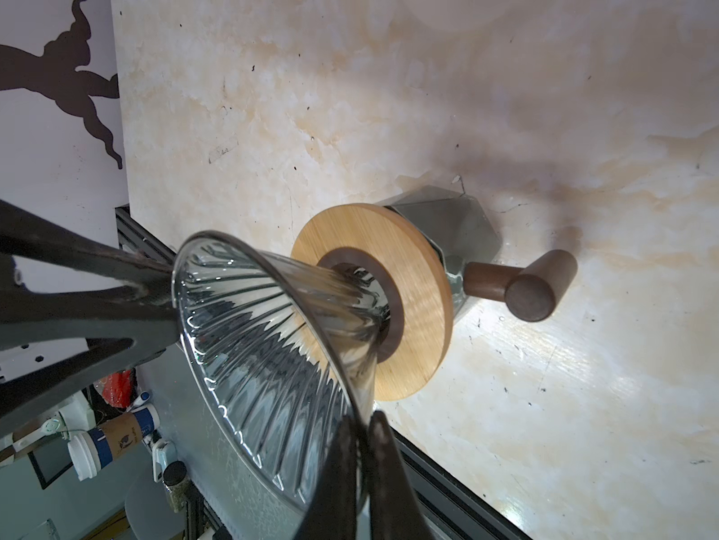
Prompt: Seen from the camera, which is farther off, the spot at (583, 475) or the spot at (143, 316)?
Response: Farther: the spot at (583, 475)

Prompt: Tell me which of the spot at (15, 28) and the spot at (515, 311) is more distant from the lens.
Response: I think the spot at (15, 28).

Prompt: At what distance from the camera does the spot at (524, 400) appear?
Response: 22.9 cm.

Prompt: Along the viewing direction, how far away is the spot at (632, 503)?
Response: Around 20.5 cm.

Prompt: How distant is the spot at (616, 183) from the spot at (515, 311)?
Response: Around 10.9 cm.

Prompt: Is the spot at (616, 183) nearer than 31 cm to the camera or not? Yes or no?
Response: Yes.

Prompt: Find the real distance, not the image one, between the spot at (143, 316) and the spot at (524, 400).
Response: 24.6 cm

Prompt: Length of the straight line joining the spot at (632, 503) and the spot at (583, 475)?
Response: Close to 2.8 cm.

